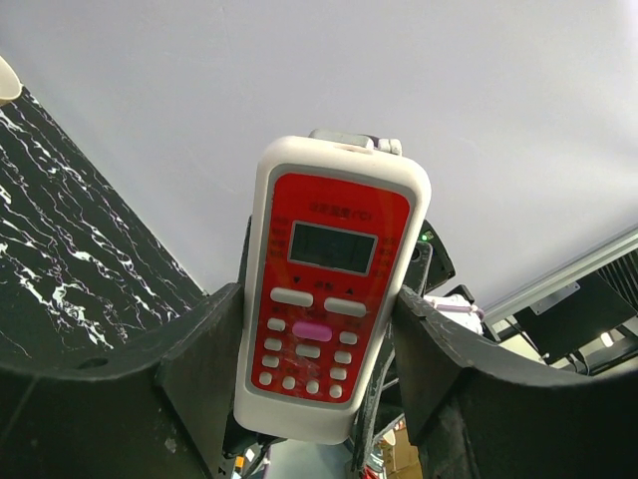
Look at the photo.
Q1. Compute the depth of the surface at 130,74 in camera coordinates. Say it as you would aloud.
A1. sixty-nine centimetres

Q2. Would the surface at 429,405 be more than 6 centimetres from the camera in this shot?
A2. yep

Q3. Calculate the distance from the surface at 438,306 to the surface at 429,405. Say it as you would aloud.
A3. thirty-eight centimetres

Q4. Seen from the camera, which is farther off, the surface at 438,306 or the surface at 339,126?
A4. the surface at 339,126

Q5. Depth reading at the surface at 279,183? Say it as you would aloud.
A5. twelve centimetres

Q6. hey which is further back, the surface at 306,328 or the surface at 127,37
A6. the surface at 127,37

